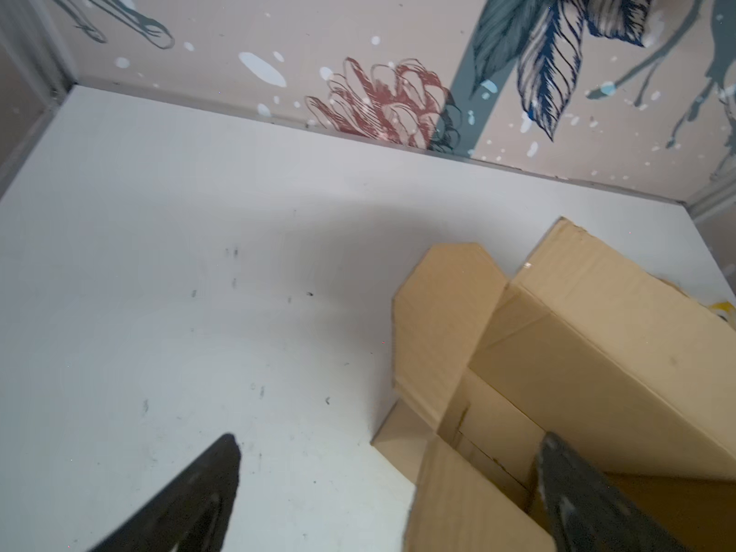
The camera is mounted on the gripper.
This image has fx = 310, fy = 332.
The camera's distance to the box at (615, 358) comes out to 22.5 cm.
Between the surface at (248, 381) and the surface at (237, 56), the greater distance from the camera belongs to the surface at (237, 56).
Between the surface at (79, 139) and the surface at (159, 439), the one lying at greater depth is the surface at (79, 139).
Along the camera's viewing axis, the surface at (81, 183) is 37.5 cm out.
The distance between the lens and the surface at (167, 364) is 31.4 cm.
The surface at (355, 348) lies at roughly 35.7 cm from the camera.
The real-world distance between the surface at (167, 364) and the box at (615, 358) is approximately 39.2 cm.
